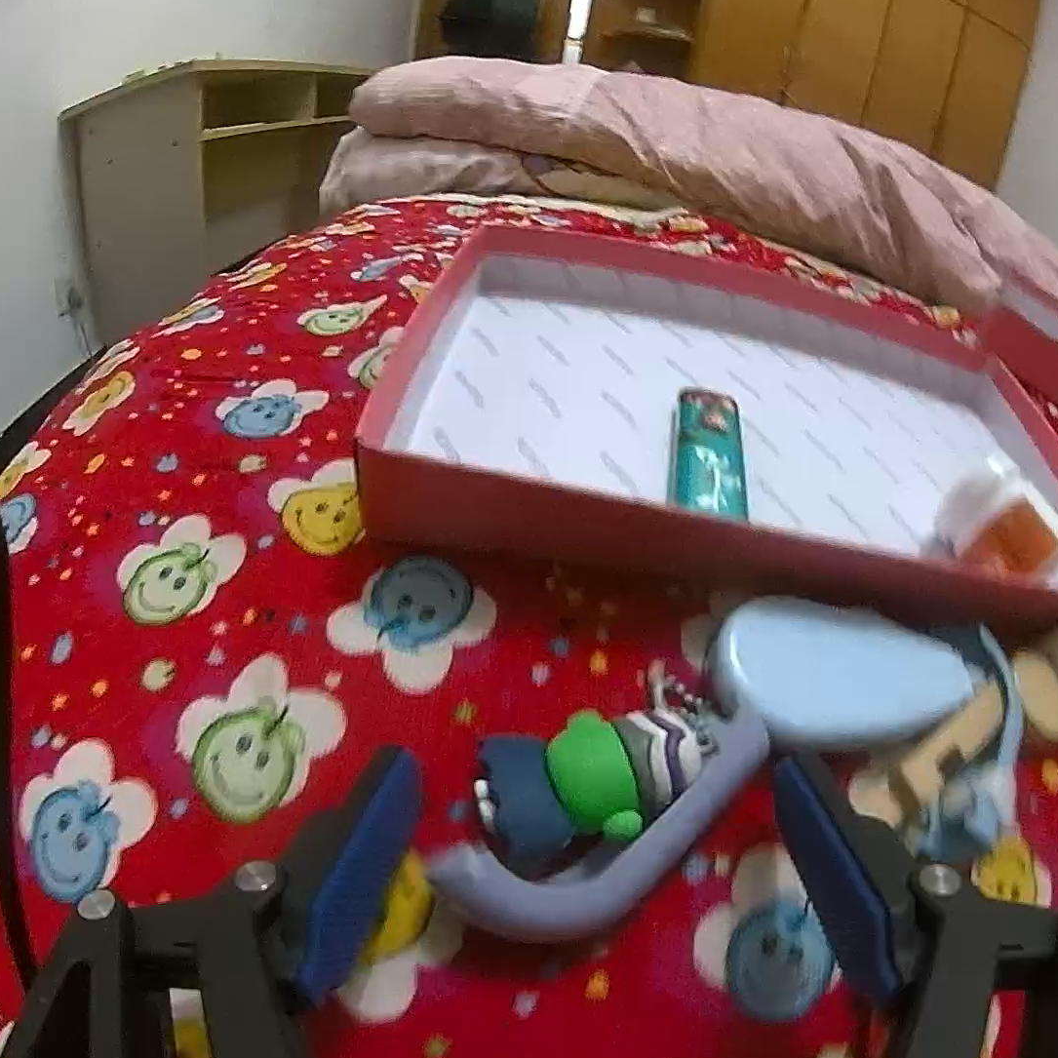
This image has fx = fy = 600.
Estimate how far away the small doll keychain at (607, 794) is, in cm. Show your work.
True size ~ 2.7 cm
Endpoints: (572, 716), (629, 841)
Apparent size = sqrt((629 - 572)**2 + (841 - 716)**2) = 137 px
Depth = focal length * true size / apparent size = 600 * 2.7 / 137 = 11.8 cm
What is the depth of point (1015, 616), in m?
0.159
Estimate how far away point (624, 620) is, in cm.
15.3
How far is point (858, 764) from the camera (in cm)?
13.7
